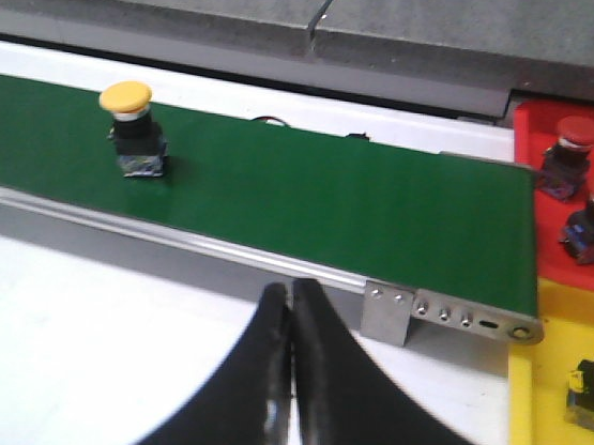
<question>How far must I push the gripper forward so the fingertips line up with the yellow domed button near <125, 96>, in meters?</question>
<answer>Estimated 0.298 m.</answer>
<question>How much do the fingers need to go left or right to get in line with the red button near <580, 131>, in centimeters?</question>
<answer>Close to 24.8 cm right.</answer>
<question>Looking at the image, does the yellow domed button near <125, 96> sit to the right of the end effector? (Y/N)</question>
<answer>N</answer>
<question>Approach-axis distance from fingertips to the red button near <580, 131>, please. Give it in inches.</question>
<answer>I'd say 13.8 in.</answer>
